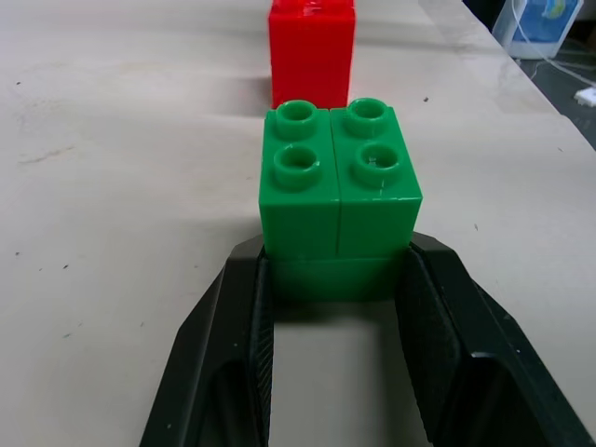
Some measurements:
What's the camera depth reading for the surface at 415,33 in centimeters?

About 20.4cm.

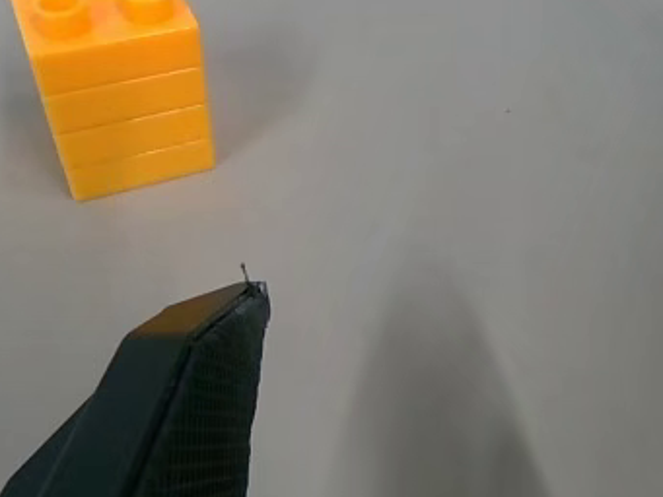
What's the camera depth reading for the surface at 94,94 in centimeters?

About 15.4cm.

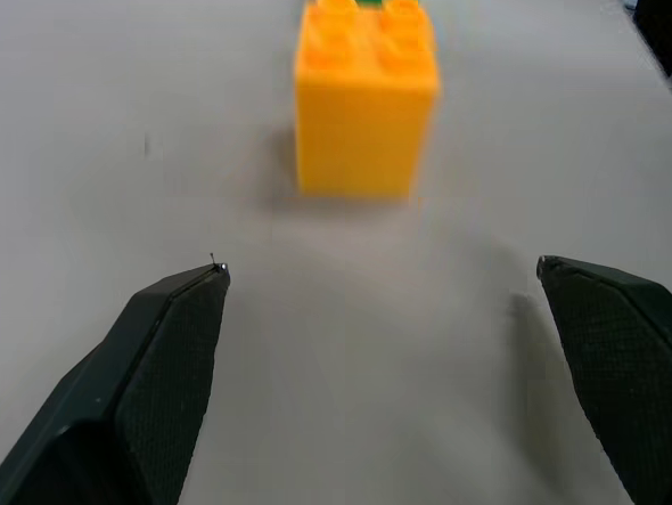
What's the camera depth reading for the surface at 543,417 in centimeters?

About 8.9cm.

